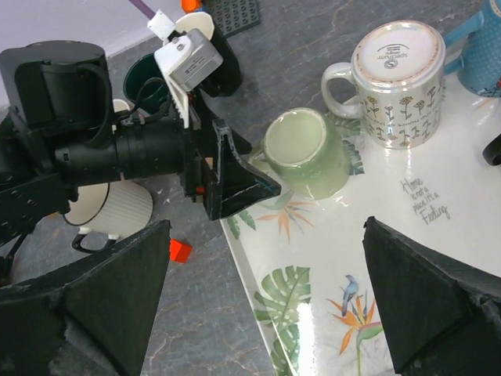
**Question:** Cropping steadily from the left border, which object starts losing pixels first: the handle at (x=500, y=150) or the green mug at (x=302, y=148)?
**Answer:** the green mug

**Question:** Which half of the frame is the worse place to drop a tool that must not touch the part of the leaf-print tray at (x=429, y=188), left or right?
**Answer:** right

**Question:** If someone wants the gripper to touch the handle, which way, right or left, should they move it in the camera's view?
**Answer:** right

**Question:** If I flick the leaf-print tray at (x=429, y=188) sideways toward whichever left-or-right border of the image is farthest, does it go left or right?
**Answer:** left

